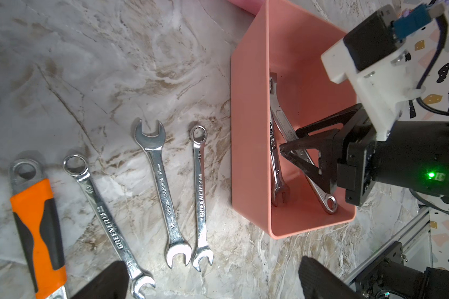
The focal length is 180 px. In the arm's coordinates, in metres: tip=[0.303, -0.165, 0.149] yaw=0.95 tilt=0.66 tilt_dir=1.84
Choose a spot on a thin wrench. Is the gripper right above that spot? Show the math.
Thin wrench: at (141, 277)
Going straight down, the gripper lands at: (165, 215)
Offset right in the image ≈ -0.026 m
Offset up in the image ≈ -0.064 m
Image right, in the arm's axes = (cos(yaw), sin(yaw)) = (cos(0.95), sin(0.95)) = (0.582, 0.813)
Image up, in the arm's axes = (-sin(yaw), cos(yaw)) = (-0.813, 0.582)
Move = offset right × image right + offset up × image up = -0.026 × (0.582, 0.813) + (-0.064) × (-0.813, 0.582) = (0.037, -0.058) m
Target = tip + move = (0.303, -0.165) + (0.037, -0.058) = (0.340, -0.223) m
Length of the move = √(0.037² + (-0.058)²) = 0.069 m
Lined up (within 0.02 m)? 0.069 ≥ 0.02, so no
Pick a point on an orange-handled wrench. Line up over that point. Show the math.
Orange-handled wrench: at (32, 200)
Going straight down, the gripper lands at: (165, 215)
Offset right in the image ≈ -0.116 m
Offset up in the image ≈ 0.025 m
Image right, in the arm's axes = (cos(yaw), sin(yaw)) = (cos(0.95), sin(0.95)) = (0.582, 0.813)
Image up, in the arm's axes = (-sin(yaw), cos(yaw)) = (-0.813, 0.582)
Move = offset right × image right + offset up × image up = -0.116 × (0.582, 0.813) + 0.025 × (-0.813, 0.582) = (-0.088, -0.080) m
Target = tip + move = (0.303, -0.165) + (-0.088, -0.080) = (0.215, -0.245) m
Length of the move = √((-0.088)² + (-0.080)²) = 0.119 m
Lined up to begin with (within 0.02 m)? 0.119 ≥ 0.02, so no
